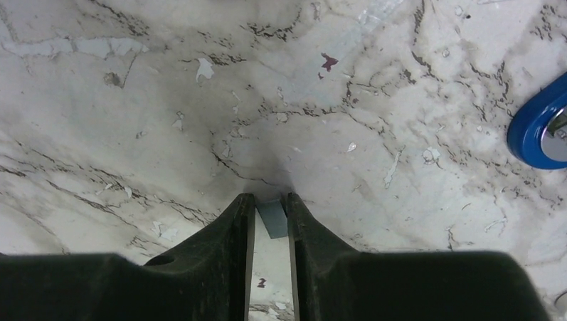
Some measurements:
- Judge whether point (526, 117) lies more than 0.06 m away from the camera. True or false?
- True.
- the depth at point (512, 233)?
- About 0.160 m.
- Out of point (482, 105) and point (558, 261), which is closer in?
- Point (482, 105).
- Work out how far point (479, 168) is from the camera's viewpoint.
- About 0.138 m.
- From where the camera stands, is point (371, 76) or point (398, 242) closer?
- Point (371, 76).
